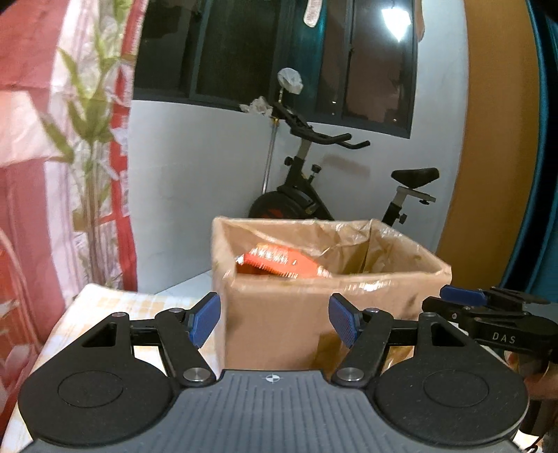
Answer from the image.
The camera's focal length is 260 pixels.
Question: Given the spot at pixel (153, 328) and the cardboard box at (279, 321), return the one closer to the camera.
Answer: spot at pixel (153, 328)

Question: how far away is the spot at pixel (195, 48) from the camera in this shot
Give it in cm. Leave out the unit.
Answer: 109.8

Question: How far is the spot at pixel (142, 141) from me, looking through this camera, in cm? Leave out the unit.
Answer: 96.8

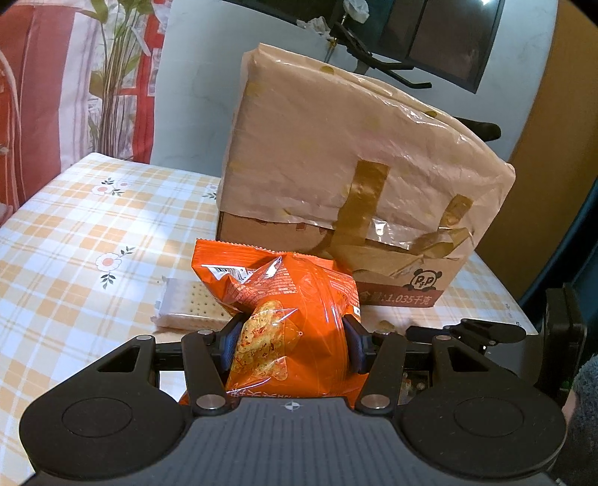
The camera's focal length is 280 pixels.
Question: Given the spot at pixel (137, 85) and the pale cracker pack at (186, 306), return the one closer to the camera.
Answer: pale cracker pack at (186, 306)

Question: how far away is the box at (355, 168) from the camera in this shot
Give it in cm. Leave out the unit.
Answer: 20.7

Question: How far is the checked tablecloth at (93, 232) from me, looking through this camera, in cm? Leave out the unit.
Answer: 27.9

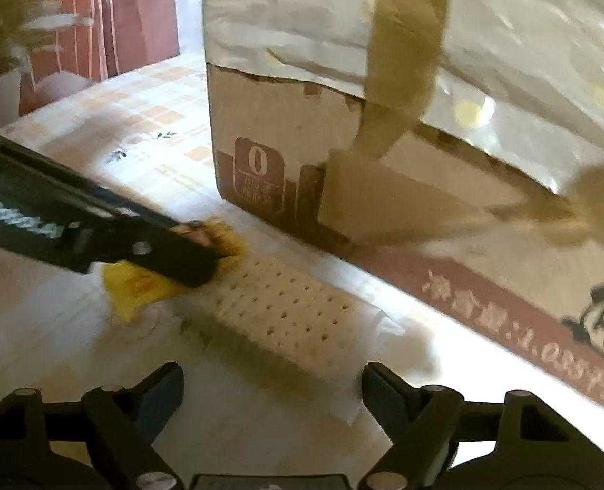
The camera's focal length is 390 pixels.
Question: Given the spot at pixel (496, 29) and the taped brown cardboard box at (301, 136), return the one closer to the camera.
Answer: spot at pixel (496, 29)

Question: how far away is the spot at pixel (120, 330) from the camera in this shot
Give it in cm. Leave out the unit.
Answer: 17.5

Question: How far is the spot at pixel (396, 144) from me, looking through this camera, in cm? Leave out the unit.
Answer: 15.1

